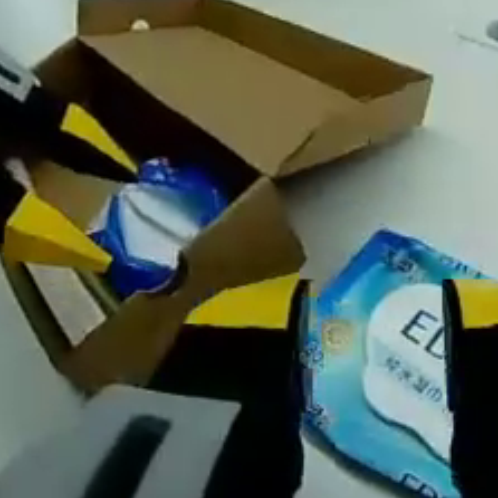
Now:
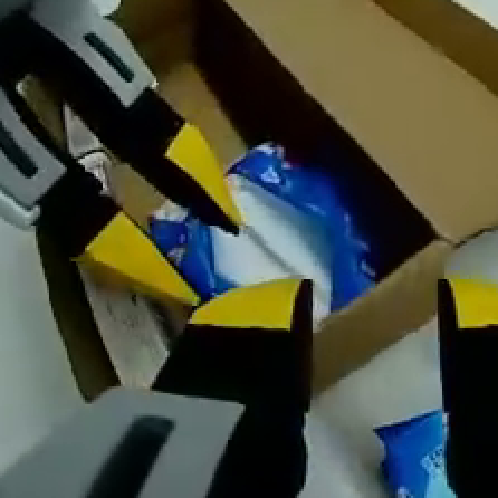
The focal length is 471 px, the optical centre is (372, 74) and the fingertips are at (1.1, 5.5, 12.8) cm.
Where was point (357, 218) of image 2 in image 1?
[220, 189]
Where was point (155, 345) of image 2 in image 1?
[90, 306]
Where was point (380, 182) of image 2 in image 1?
[229, 157]
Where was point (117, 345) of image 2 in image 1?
[61, 311]
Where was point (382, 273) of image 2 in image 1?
[224, 210]
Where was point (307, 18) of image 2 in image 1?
[174, 61]
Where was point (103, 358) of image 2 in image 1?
[54, 325]
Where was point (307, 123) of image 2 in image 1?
[178, 134]
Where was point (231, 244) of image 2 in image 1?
[135, 228]
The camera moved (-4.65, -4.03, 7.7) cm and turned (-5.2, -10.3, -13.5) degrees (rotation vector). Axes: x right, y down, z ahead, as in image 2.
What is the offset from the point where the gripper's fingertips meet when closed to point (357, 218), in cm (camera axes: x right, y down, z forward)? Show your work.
Same point in image 1: (220, 189)
Lens distortion: large, but it mostly cancels out here
Without the rotation = (220, 189) rotated by (5.2, 10.3, 13.5) degrees = (294, 114)
Shift in y = 114 - 218 = -104 px
Pixels from centre = 114 - 74 = 40 px
Depth = (focal length * move down - pixels from centre * move ahead) / shift = (471 * (-4.03) - 40 * 7.7) / (-104) = (-1898.13 - 308) / (-104) = -2206.13 / (-104) = 21.2 cm
Right of the camera ~ -0.7 cm
Down from the camera ~ 6.7 cm
Offset = (right, down, depth) - fingertips = (-0.7, 6.7, 21.2) - (1.1, 5.5, 12.8) = (-1.8, 1.2, 8.4) cm
Between the fingers? no
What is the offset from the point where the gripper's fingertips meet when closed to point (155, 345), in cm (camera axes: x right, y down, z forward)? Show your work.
Same point in image 1: (90, 306)
Lens distortion: too large to triangulate
Depth ~ 15.7 cm
Right of the camera ~ -9.0 cm
Down from the camera ~ 11.3 cm
Offset = (right, down, depth) - fingertips = (-9.0, 11.3, 15.7) - (1.1, 5.5, 12.8) = (-10.1, 5.8, 2.9) cm
Between the fingers? no
